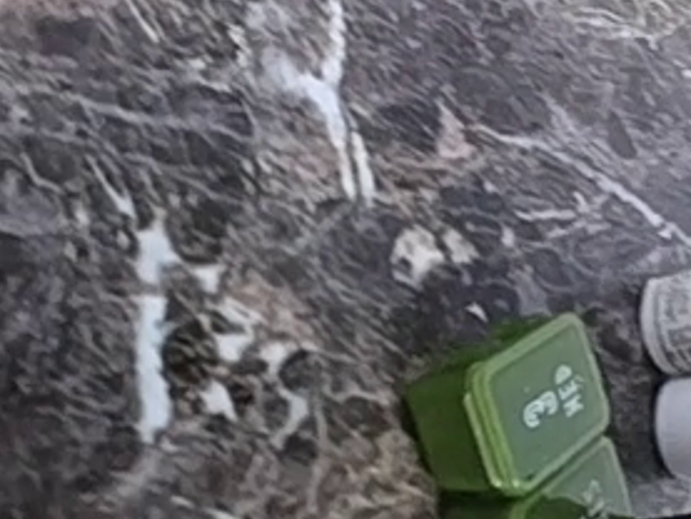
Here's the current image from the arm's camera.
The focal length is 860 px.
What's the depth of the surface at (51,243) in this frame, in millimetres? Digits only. 141
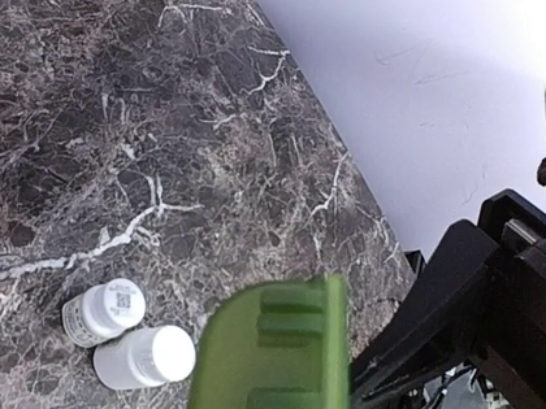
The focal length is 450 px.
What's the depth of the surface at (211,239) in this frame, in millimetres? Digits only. 356
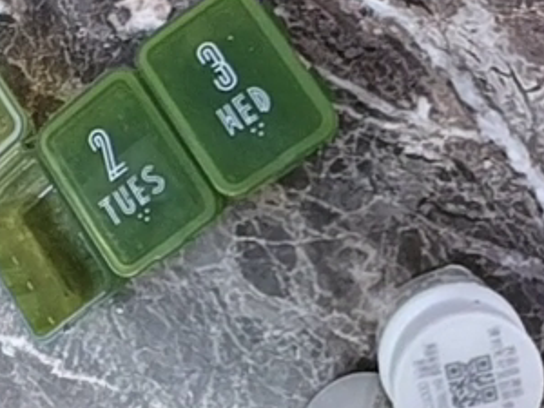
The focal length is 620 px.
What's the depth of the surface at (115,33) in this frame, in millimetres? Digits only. 155
